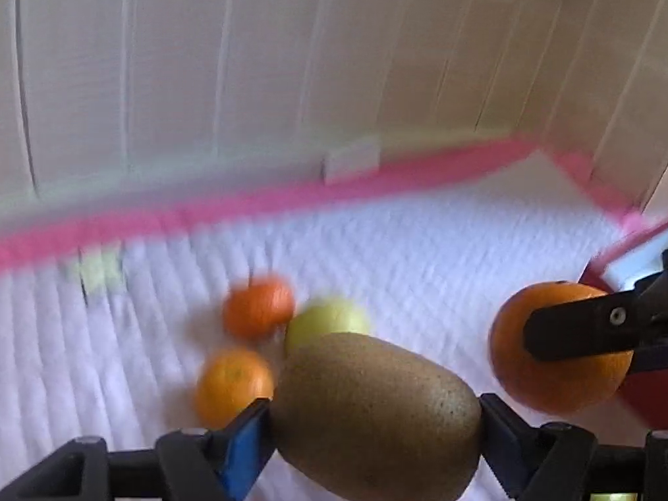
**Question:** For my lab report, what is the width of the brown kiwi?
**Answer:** Edge to edge, the brown kiwi spans 59 mm.

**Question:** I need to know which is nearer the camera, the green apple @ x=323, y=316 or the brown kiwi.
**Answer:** Out of the green apple @ x=323, y=316 and the brown kiwi, closest to the camera is the brown kiwi.

